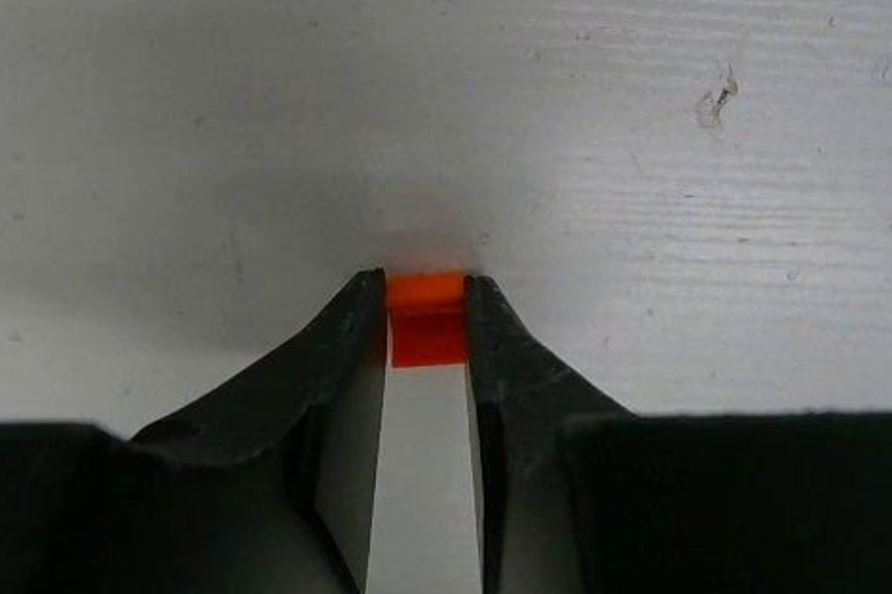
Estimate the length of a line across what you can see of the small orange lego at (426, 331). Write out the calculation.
Actual size: about 1.8 cm
Opposite edges: (424, 274), (428, 365)
Size in the image = sqrt((428 - 424)^2 + (365 - 274)^2) = 91 px
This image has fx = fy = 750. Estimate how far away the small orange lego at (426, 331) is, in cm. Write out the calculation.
Depth = focal length * actual size / size in the image = 750 * 1.8 / 91 = 14.8 cm
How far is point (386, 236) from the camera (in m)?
0.146
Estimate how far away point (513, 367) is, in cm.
9.4
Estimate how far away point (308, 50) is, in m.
0.133
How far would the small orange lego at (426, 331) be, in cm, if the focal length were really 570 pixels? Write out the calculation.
Depth = focal length * actual size / size in the image = 570 * 1.8 / 91 = 11.3 cm
